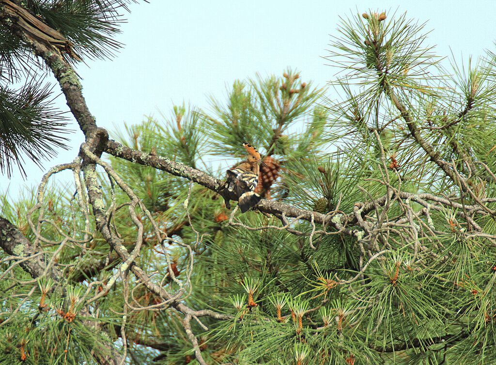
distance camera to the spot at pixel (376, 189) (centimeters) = 212.0
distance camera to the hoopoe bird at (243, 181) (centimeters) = 200.0
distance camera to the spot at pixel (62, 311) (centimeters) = 139.4
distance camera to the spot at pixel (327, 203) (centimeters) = 207.1
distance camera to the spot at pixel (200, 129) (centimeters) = 297.7
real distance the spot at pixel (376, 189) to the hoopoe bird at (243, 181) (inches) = 15.2
